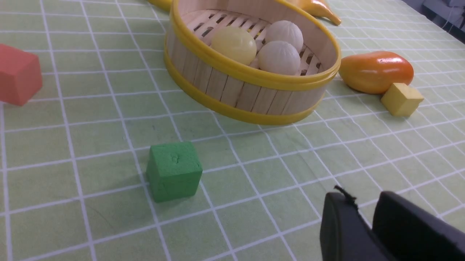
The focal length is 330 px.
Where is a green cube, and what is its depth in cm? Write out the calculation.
Location: (175, 169)
Edge pixels: (169, 143), (179, 198)
Apparent size = √((179 - 169)² + (198 - 143)²) = 56 px
True size ≈ 4.7 cm
Depth = focal length · true size / apparent size = 330 · 4.7 / 56 = 27.7 cm
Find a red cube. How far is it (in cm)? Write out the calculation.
Location: (20, 65)
Edge pixels: (21, 50), (21, 105)
Apparent size = 105 - 50 = 55 px
True size ≈ 5.0 cm
Depth = focal length · true size / apparent size = 330 · 5.0 / 55 = 30.0 cm
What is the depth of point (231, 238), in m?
0.267
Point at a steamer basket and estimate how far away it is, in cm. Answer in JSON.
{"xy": [260, 97], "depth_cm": 35.3}
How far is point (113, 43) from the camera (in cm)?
40.8
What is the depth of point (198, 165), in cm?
26.6
